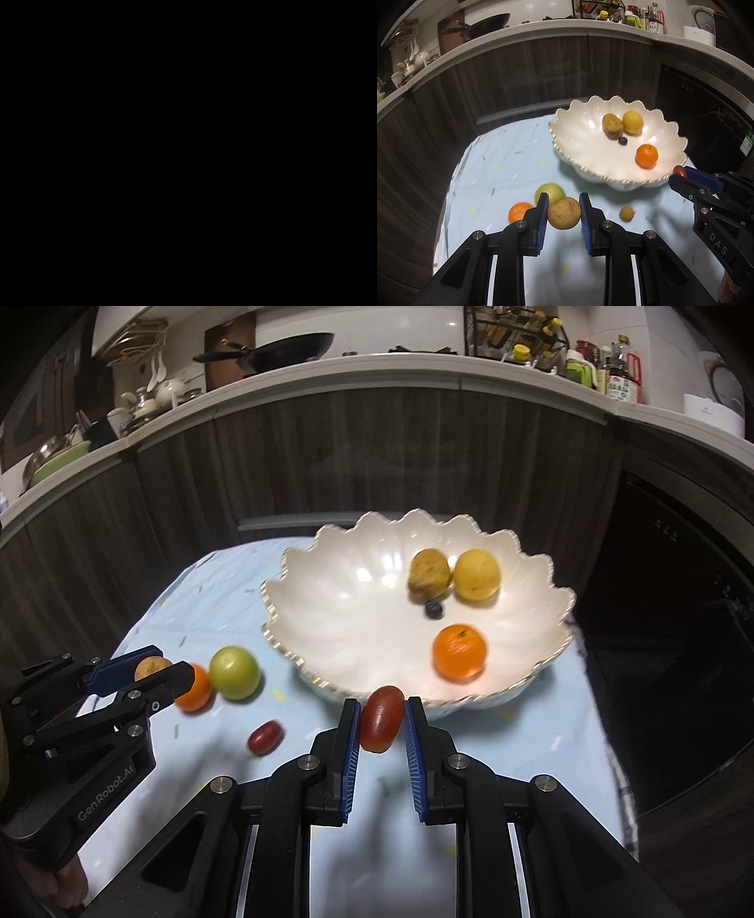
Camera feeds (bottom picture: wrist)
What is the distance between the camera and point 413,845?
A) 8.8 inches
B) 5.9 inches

B

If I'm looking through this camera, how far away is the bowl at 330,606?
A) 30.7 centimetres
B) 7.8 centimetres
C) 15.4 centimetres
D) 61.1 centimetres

A

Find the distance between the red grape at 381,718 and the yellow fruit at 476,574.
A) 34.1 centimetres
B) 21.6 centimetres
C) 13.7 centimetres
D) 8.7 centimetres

B

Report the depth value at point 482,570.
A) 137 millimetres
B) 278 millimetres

B

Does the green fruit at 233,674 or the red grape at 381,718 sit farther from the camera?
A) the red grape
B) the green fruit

B

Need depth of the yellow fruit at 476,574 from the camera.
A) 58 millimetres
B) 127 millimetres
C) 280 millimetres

C

